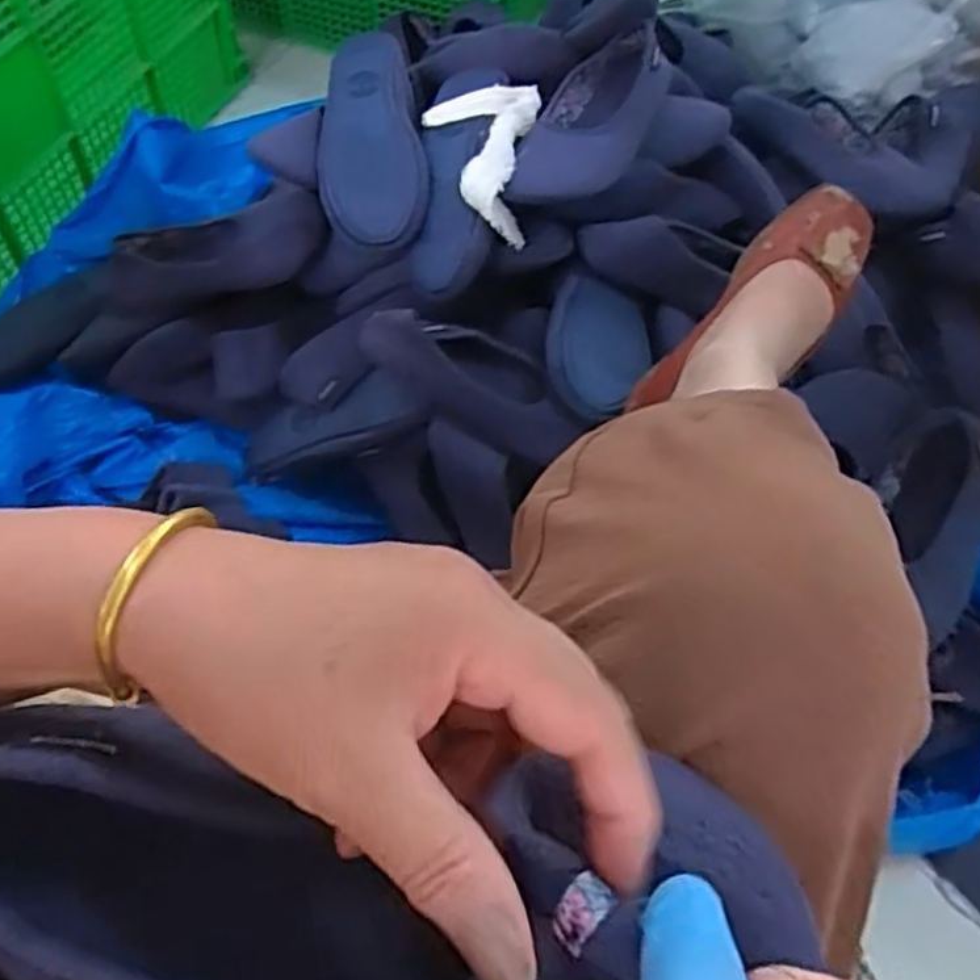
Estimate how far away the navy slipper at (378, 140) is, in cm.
86.7
